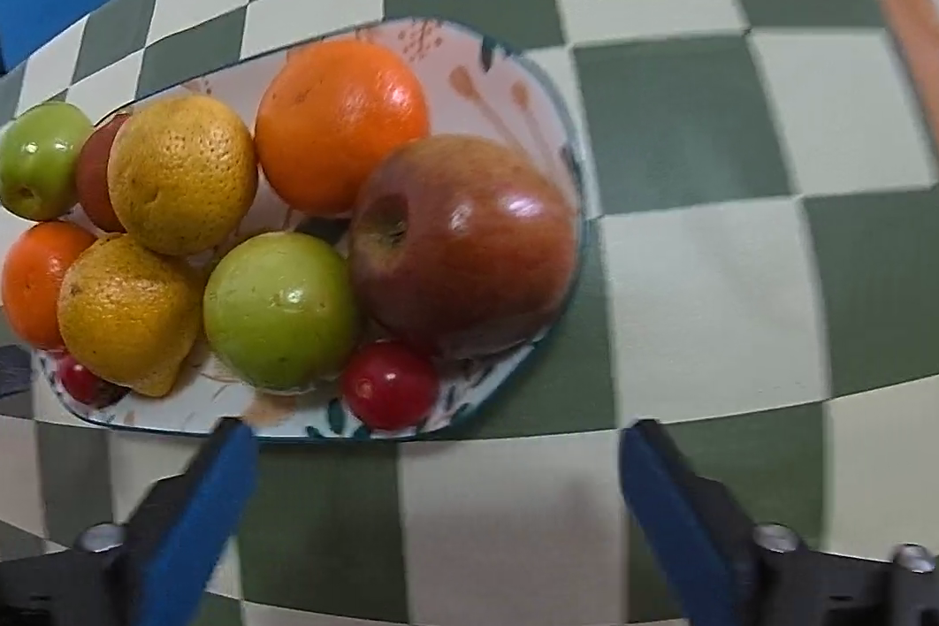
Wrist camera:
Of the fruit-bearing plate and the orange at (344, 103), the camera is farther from the fruit-bearing plate.
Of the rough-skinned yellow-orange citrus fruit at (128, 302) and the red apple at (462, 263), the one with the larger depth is the rough-skinned yellow-orange citrus fruit.
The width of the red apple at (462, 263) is 2.4in.
